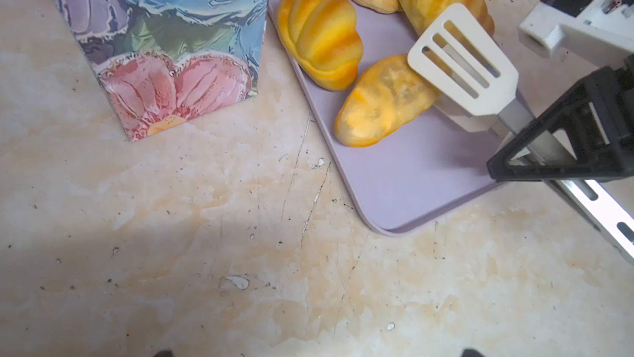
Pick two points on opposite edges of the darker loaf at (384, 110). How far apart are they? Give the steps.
Physical span ≈ 5.4 cm
Opposite edges: (359, 79), (399, 128)
Apparent span = √((399 - 359)² + (128 - 79)²) = 63 px
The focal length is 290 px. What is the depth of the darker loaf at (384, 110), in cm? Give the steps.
Depth = focal length × physical span / apparent span = 290 × 5.4 / 63 = 24.9 cm
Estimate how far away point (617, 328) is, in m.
0.30
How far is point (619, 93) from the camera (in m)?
0.17
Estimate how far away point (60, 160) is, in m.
0.20
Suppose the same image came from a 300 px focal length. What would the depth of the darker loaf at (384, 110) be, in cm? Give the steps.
Depth = focal length × physical span / apparent span = 300 × 5.4 / 63 = 25.7 cm
